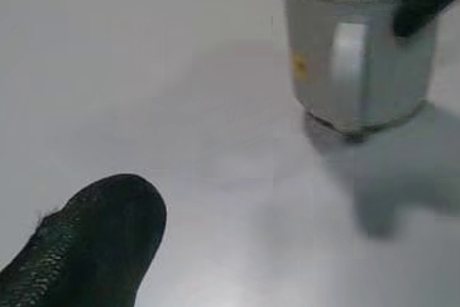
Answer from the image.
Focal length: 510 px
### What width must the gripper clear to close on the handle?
Approximately 1.7 cm.

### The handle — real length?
Approximately 5.6 cm.

